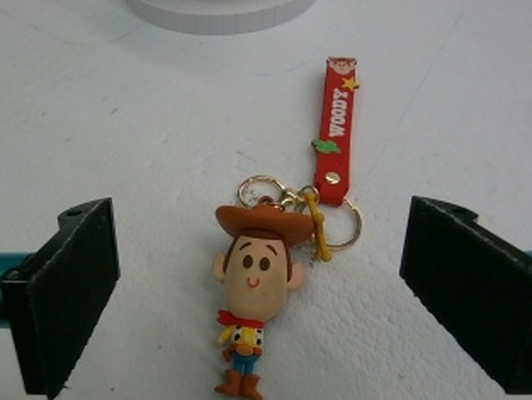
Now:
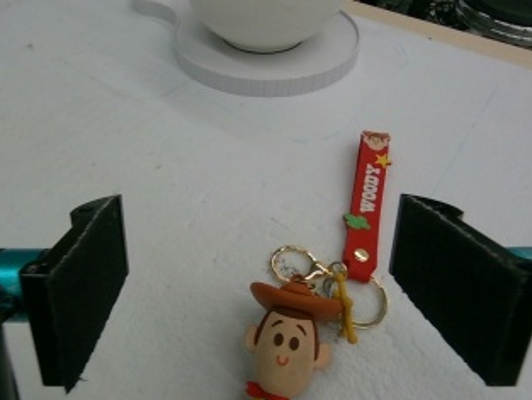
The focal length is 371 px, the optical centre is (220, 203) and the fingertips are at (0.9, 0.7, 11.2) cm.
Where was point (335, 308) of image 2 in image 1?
[306, 225]
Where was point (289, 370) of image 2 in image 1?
[261, 291]
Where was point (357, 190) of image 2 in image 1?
[325, 115]
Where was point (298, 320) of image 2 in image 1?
[267, 241]
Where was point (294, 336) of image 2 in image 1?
[265, 256]
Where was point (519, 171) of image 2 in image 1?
[489, 88]
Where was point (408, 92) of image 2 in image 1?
[374, 21]
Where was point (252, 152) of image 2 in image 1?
[214, 89]
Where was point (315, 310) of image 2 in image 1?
[285, 230]
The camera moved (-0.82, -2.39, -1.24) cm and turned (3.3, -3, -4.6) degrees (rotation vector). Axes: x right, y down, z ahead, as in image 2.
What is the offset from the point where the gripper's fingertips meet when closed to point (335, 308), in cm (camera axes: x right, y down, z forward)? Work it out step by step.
Same point in image 1: (306, 225)
Lens distortion: small
With the camera's turn undone = (306, 225) rotated by (-3.3, 3, 4.6) degrees = (324, 255)
Shift in y = 255 − 308 = -53 px
Pixels from centre = 255 − 203 = 52 px
Depth = (focal length × move down − pixels from centre × move ahead) ÷ shift = (371 × (-2.39) − 52 × (-1.24)) ÷ (-53) = (-886.69 − (-64.48)) ÷ (-53) = -822.21 ÷ (-53) = 15.5 cm
Right of the camera = (x − centre x) × depth ÷ focal length = (335 − 220) × 15.5 ÷ 371 = 4.8 cm
Down from the camera = (y − centre y) × depth ÷ focal length = (308 − 203) × 15.5 ÷ 371 = 4.4 cm
Offset = (right, down, depth) − fingertips = (4.8, 4.4, 15.5) − (0.9, 0.7, 11.2) = (3.9, 3.7, 4.3) cm
Between the fingers? no
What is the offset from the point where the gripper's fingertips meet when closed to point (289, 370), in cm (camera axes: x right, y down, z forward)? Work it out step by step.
Same point in image 1: (261, 291)
Lens distortion: small
With the camera's turn undone = (261, 291) rotated by (-3.3, 3, 4.6) degrees = (273, 318)
Shift in y = 318 − 370 = -52 px
Pixels from centre = 318 − 203 = 115 px
Depth = (focal length × move down − pixels from centre × move ahead) ÷ shift = (371 × (-2.39) − 115 × (-1.24)) ÷ (-52) = (-886.69 − (-142.6)) ÷ (-52) = -744.09 ÷ (-52) = 14.3 cm
Right of the camera = (x − centre x) × depth ÷ focal length = (289 − 220) × 14.3 ÷ 371 = 2.7 cm
Down from the camera = (y − centre y) × depth ÷ focal length = (370 − 203) × 14.3 ÷ 371 = 6.4 cm
Offset = (right, down, depth) − fingertips = (2.7, 6.4, 14.3) − (0.9, 0.7, 11.2) = (1.8, 5.7, 3.1) cm
Between the fingers? no
